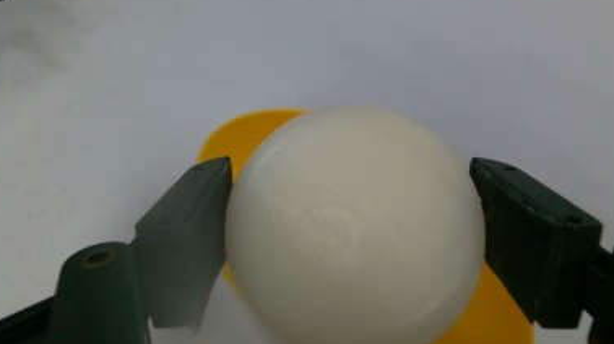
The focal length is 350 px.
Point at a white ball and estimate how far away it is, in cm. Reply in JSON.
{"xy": [354, 229], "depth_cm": 7.4}
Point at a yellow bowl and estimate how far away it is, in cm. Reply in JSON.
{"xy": [492, 330], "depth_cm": 11.1}
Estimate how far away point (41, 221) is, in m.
0.194
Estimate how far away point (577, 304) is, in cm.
6.8
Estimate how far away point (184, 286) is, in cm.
6.7
